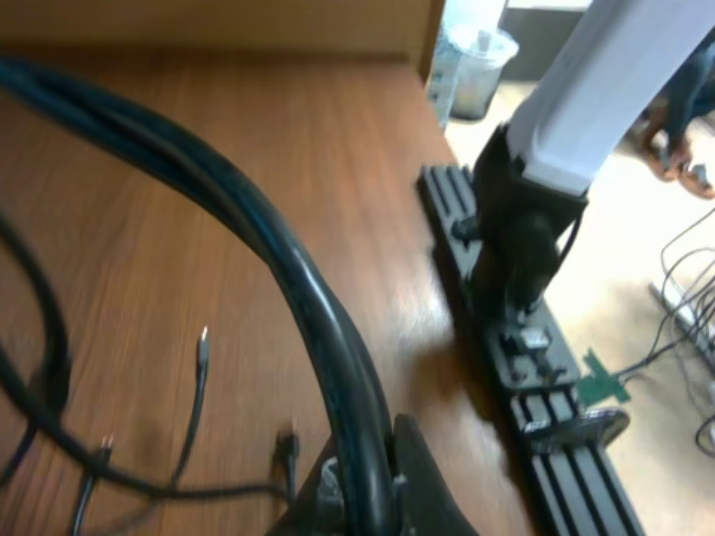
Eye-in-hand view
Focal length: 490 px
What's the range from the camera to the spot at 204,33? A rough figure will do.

Around 0.78 m.

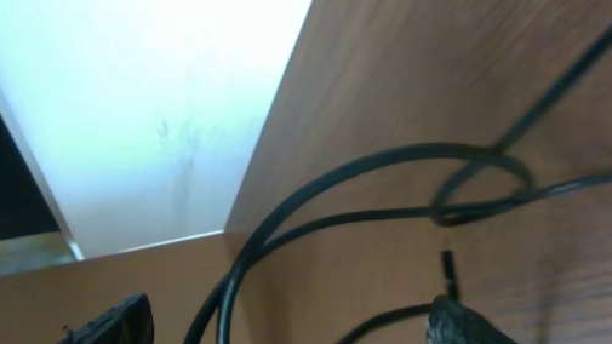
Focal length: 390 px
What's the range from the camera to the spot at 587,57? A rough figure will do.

Around 0.22 m.

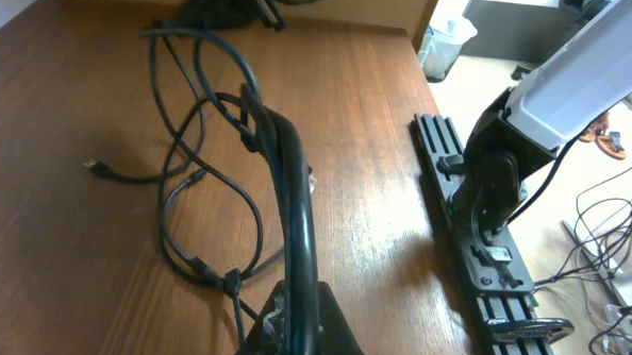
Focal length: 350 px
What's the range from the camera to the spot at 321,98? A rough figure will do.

Around 0.59 m.

